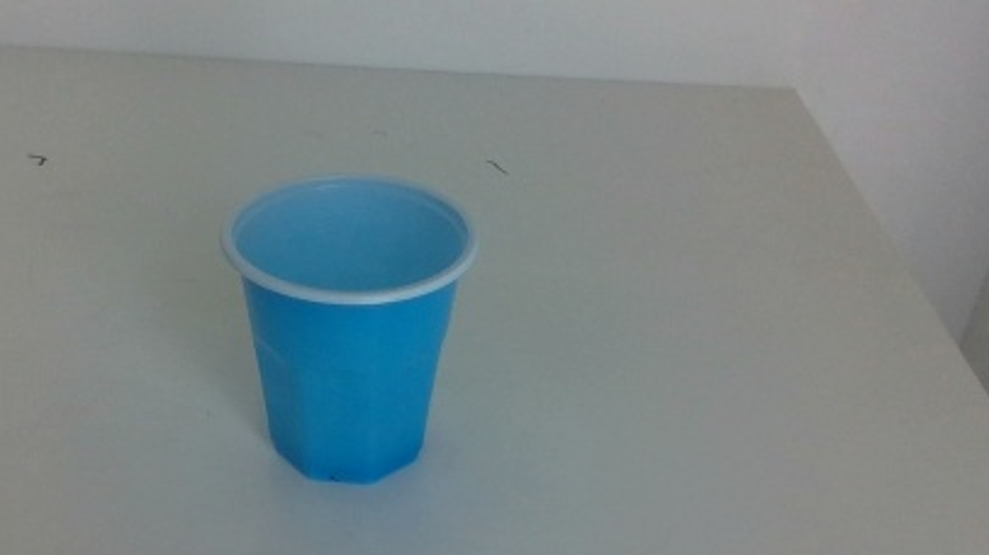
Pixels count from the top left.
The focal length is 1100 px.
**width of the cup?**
5.8 cm

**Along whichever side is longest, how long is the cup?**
9.1 cm

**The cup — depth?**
34.6 cm

